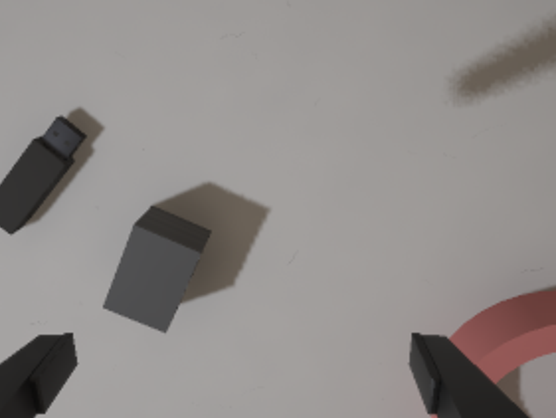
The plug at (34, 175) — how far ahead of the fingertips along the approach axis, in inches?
~3.5 in.
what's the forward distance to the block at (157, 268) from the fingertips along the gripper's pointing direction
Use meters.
~0.075 m.
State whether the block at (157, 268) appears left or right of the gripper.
Left.
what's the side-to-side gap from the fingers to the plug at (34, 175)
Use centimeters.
8.8 cm left.
